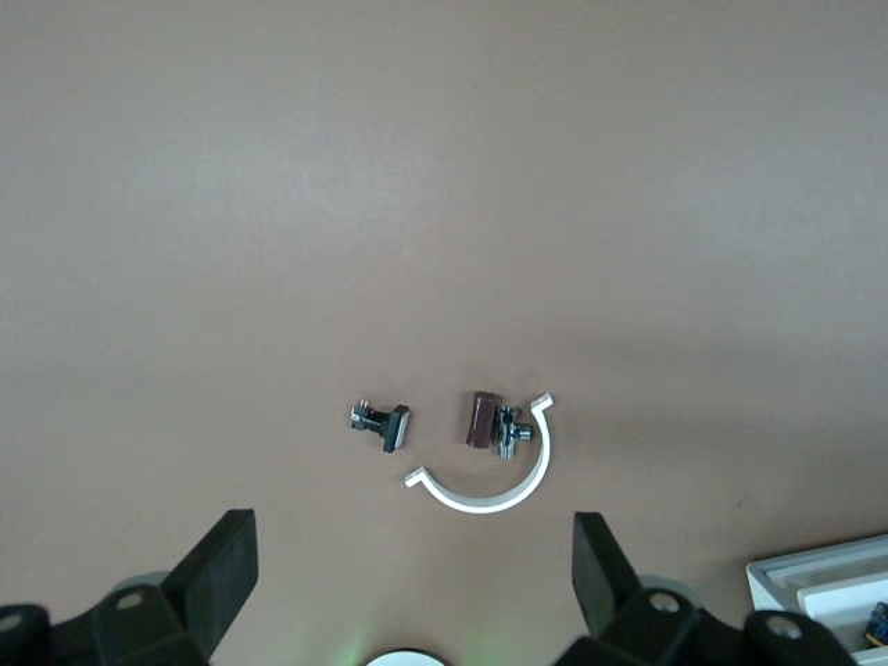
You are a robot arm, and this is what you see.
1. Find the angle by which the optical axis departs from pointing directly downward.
9°
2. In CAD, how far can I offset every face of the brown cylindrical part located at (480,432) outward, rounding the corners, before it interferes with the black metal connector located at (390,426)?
0.070 m
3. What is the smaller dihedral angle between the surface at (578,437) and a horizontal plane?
0°
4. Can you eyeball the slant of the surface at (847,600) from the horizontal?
6°
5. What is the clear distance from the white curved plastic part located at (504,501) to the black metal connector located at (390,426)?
0.036 m
